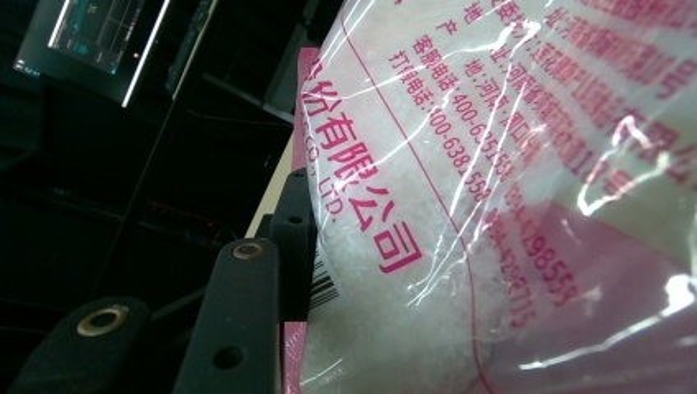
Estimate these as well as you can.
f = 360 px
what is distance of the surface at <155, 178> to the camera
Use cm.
About 110.6 cm.

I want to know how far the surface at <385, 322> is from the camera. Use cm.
About 7.6 cm.

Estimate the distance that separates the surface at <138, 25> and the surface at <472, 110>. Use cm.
About 153.8 cm.

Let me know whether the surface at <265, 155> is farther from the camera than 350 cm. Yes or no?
No.

